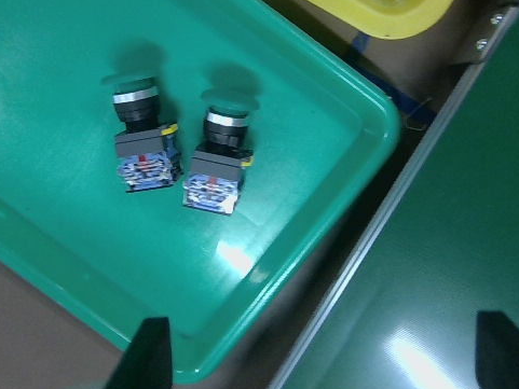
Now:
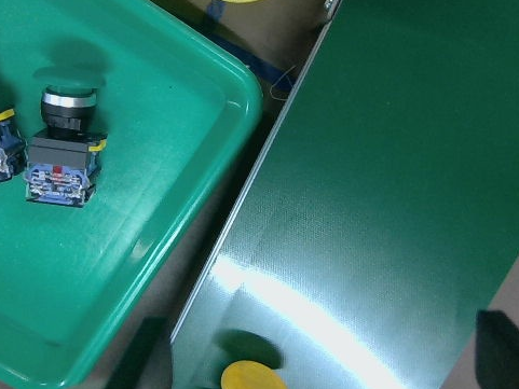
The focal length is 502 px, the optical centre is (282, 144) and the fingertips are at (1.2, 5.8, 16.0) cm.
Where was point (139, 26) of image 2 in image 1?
[292, 56]
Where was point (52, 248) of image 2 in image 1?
[193, 250]
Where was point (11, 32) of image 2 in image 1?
[179, 57]
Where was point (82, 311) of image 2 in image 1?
[213, 310]
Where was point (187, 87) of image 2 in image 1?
[327, 113]
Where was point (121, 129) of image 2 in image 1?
[265, 148]
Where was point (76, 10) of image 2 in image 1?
[236, 39]
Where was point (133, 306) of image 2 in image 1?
[262, 311]
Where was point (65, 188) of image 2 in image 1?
[217, 197]
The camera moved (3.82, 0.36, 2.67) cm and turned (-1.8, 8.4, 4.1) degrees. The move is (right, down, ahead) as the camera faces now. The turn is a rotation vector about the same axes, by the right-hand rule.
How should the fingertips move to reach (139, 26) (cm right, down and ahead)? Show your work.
Match in image 1: (292, 56)
Lens distortion: small
Corrected for the turn = (292, 56) rotated by (1.8, -8.4, -4.1) degrees = (211, 41)
Parallax in x = 211 - 139 = 72 px
Pixels from centre = 211 - 282 = -71 px
Depth = (focal length * move right - pixels from centre * move ahead) / parallax = (502 * 3.82 - (-71) * 2.67) / 72 = (1917.64 - (-189.57)) / 72 = 2107.21 / 72 = 29.3 cm
Right of the camera = (x - centre x) * depth / focal length = (139 - 282) * 29.3 / 502 = -8.3 cm
Down from the camera = (y - centre y) * depth / focal length = (26 - 144) * 29.3 / 502 = -6.9 cm
From the fingertips = (right, down, depth) - fingertips = (-8.3, -6.9, 29.3) - (1.2, 5.8, 16.0) = (-9.5, -12.7, 13.3) cm
Between the fingers? no
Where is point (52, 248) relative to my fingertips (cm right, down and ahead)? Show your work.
Match in image 1: (193, 250)
Lens distortion: small
Corrected for the turn = (193, 250) rotated by (1.8, -8.4, -4.1) degrees = (123, 246)
Parallax in x = 123 - 52 = 71 px
Pixels from centre = 123 - 282 = -159 px
Depth = (focal length * move right - pixels from centre * move ahead) / parallax = (502 * 3.82 - (-159) * 2.67) / 71 = (1917.64 - (-424.53)) / 71 = 2342.17 / 71 = 33.0 cm
Right of the camera = (x - centre x) * depth / focal length = (52 - 282) * 33.0 / 502 = -15.1 cm
Down from the camera = (y - centre y) * depth / focal length = (248 - 144) * 33.0 / 502 = 6.8 cm
From the fingertips = (right, down, depth) - fingertips = (-15.1, 6.8, 33.0) - (1.2, 5.8, 16.0) = (-16.3, 1.0, 17.0) cm
Between the fingers? no
